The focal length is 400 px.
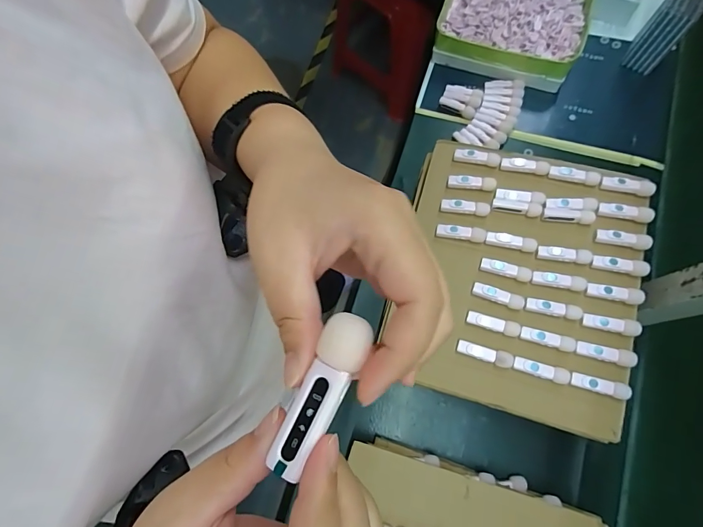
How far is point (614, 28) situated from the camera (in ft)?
2.264

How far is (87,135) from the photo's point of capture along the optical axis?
0.572ft

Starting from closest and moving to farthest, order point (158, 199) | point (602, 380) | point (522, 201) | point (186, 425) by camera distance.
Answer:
point (158, 199) → point (186, 425) → point (602, 380) → point (522, 201)

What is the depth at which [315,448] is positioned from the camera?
0.480 ft

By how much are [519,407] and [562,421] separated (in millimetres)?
48

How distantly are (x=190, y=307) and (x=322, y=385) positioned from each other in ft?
0.376

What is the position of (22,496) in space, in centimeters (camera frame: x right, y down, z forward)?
(-14.0, 9.9, 17.0)

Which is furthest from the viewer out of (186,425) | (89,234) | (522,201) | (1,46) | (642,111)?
(642,111)

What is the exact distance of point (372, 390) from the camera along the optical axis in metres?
0.144

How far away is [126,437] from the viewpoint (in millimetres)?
201

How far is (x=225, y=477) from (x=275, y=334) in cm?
15.1

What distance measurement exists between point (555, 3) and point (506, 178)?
340 mm

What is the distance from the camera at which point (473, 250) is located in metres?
0.536

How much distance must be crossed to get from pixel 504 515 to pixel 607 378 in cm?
19.8

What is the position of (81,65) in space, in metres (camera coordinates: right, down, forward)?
(-0.122, -0.089, 0.179)

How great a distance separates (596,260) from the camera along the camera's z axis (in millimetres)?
500

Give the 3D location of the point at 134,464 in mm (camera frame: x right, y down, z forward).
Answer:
(-114, 105, 209)

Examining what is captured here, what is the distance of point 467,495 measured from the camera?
0.472 m

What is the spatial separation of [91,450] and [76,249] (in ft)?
0.314

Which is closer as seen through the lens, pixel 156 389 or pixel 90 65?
pixel 90 65

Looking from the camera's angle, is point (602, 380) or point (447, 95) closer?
point (602, 380)

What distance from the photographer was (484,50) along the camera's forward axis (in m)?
0.660

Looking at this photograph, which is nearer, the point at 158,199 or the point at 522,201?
the point at 158,199
